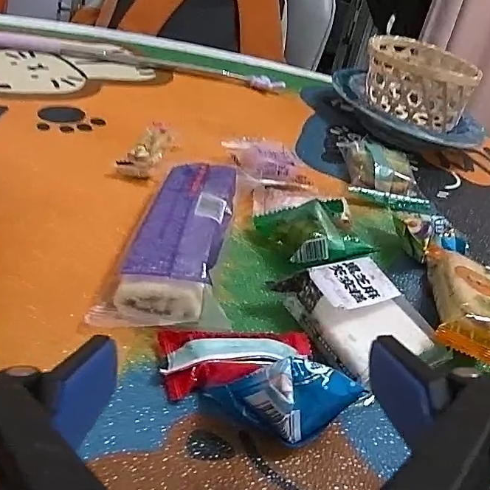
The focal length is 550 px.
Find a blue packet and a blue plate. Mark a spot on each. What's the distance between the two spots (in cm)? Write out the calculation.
Blue packet: pixel (293, 397), depth ≈ 20.0 cm
Blue plate: pixel (391, 130), depth ≈ 47.5 cm
Gap across the image ≈ 18.3 cm
Depth gap = 47.5 - 20.0 = 27.5 cm
Total distance = √(gap across the image² + depth gap²) = √(18.3² + 27.5²) = 33.0 cm
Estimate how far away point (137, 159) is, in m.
0.341
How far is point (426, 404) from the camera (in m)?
0.104
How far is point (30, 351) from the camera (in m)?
0.218
